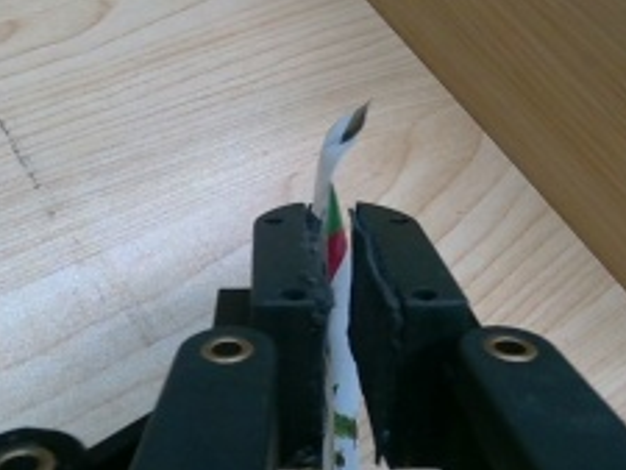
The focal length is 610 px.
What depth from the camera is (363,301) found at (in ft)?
0.328

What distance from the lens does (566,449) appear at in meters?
0.060

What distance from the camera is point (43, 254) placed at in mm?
159

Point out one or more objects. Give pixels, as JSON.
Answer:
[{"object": "packet", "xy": [340, 134]}]

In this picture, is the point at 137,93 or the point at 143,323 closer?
the point at 143,323

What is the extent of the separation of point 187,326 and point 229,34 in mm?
116

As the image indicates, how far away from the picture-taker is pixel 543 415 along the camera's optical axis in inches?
2.57

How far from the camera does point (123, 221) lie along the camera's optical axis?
170 mm

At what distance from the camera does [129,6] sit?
0.718 feet

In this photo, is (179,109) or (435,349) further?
(179,109)

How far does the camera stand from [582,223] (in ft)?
0.670

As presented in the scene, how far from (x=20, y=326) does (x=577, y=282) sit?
6.54 inches

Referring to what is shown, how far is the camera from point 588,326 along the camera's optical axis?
0.189m

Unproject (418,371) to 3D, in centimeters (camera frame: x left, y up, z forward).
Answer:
(-1.5, -1.9, 8.4)

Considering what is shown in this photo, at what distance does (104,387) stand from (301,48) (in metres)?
0.143

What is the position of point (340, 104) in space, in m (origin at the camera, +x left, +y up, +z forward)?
(-0.009, 0.046, 0.216)

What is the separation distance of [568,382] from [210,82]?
16.6cm

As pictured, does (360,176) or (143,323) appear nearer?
(143,323)
